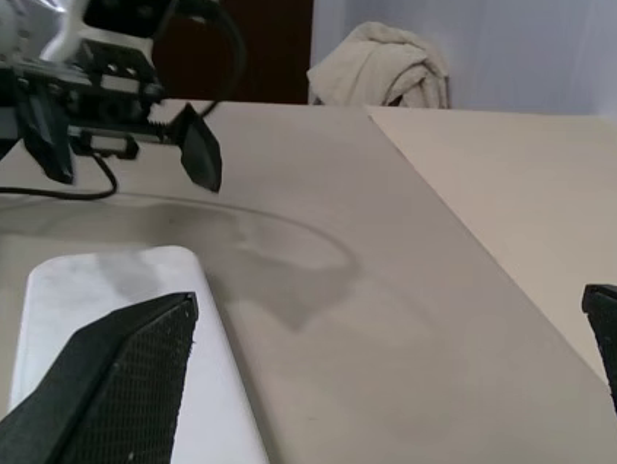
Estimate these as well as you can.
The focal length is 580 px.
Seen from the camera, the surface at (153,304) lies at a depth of 9.0 cm.
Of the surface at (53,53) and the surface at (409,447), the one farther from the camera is the surface at (53,53).
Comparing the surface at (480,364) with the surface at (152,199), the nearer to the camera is the surface at (480,364).
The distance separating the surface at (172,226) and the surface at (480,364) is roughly 24.6 cm.
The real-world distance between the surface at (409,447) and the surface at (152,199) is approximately 30.8 cm.
